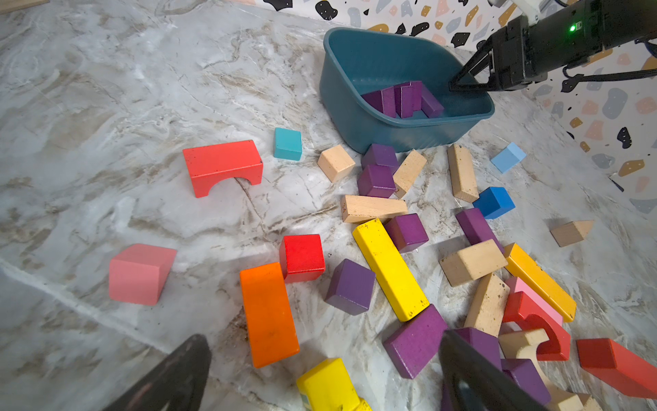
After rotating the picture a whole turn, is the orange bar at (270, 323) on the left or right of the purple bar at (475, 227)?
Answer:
left
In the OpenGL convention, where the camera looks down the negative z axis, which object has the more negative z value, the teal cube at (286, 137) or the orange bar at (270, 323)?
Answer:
the teal cube
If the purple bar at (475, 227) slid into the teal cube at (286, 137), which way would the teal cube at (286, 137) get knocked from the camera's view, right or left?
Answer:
left
